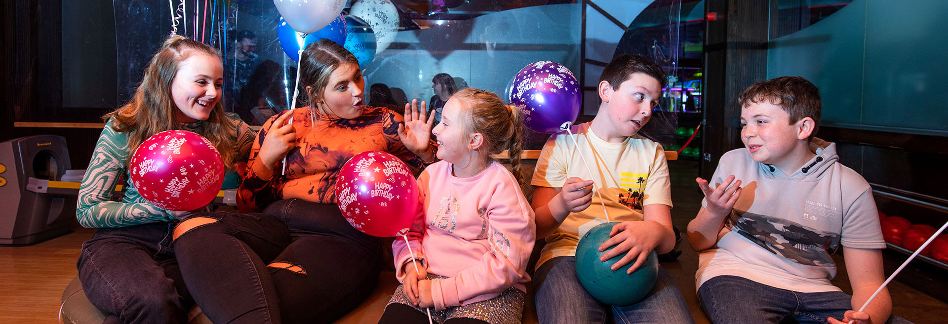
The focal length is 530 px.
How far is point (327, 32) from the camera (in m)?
2.59
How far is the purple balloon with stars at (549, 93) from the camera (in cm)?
183.9
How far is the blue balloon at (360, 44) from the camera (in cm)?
327.1
